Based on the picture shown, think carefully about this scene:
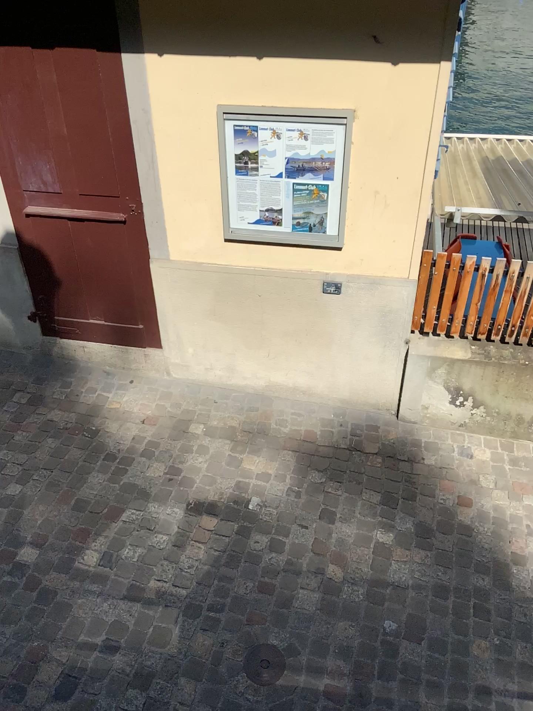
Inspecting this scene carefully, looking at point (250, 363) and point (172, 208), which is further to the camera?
point (250, 363)

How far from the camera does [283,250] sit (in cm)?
348

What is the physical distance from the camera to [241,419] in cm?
398

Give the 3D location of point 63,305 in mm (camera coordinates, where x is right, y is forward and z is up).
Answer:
(-1412, 4094, 332)

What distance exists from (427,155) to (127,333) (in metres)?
2.24

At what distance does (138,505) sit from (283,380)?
1.26m

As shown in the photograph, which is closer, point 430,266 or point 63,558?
point 63,558

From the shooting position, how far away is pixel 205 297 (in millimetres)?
3777

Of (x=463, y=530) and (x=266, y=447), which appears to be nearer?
(x=463, y=530)

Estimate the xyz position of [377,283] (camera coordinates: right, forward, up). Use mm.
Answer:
(649, 3488, 414)

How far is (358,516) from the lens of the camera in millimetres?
3393

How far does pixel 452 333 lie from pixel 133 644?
8.04 ft

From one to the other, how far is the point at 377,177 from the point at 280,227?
24.2 inches

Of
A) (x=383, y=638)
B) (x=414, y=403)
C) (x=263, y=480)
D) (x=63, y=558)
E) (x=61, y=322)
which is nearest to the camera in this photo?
(x=383, y=638)

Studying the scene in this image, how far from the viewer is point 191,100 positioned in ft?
10.2

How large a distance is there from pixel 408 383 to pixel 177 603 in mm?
1912

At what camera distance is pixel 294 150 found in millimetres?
3139

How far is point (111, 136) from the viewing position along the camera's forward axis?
3.29 meters

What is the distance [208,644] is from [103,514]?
3.20ft

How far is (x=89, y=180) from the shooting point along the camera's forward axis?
11.4ft

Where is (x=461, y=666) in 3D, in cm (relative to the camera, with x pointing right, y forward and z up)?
(88, 270, -143)

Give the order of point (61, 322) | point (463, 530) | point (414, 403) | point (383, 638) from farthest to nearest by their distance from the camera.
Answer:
point (61, 322)
point (414, 403)
point (463, 530)
point (383, 638)

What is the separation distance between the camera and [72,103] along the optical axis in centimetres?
320
